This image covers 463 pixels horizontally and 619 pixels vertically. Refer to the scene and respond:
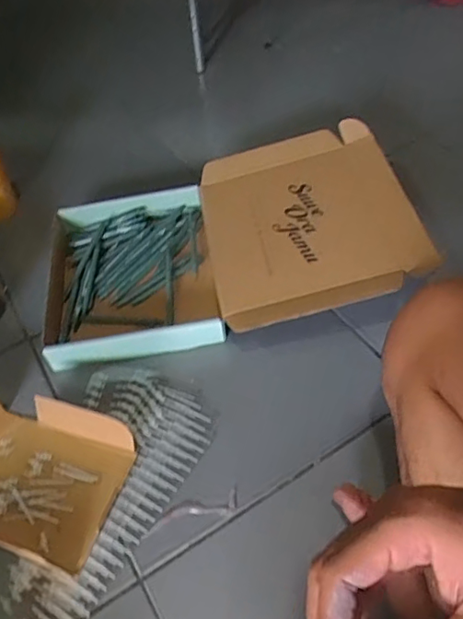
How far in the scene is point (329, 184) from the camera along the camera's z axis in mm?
852

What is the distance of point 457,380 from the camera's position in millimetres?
477

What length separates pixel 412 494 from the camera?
0.259 metres

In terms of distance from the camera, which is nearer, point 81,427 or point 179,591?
point 179,591

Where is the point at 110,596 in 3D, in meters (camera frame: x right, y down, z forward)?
(-0.131, 0.311, 0.598)

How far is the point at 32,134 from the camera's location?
132.0cm

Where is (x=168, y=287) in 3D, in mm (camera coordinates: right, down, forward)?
(-99, -34, 863)

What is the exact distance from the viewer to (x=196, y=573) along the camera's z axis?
0.597 m

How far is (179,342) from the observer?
0.782 metres

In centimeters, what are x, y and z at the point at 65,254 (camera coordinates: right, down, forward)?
(-27.3, -9.0, 90.1)

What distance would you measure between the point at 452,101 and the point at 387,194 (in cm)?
61.4

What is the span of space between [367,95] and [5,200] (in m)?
0.878

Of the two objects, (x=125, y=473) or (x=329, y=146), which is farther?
(x=329, y=146)

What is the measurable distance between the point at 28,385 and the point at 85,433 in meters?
0.117

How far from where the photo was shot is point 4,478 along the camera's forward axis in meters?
0.695

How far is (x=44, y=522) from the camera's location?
2.131ft

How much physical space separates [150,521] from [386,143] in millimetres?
1137

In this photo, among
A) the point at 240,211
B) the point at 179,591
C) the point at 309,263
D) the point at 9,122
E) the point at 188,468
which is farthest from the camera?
the point at 9,122

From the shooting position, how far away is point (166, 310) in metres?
0.854

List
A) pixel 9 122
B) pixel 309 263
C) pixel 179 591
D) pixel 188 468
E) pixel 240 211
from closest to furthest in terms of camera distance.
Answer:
1. pixel 179 591
2. pixel 188 468
3. pixel 309 263
4. pixel 240 211
5. pixel 9 122

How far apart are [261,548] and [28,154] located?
1096mm

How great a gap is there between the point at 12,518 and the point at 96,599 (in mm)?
144

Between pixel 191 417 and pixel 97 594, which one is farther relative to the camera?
pixel 191 417
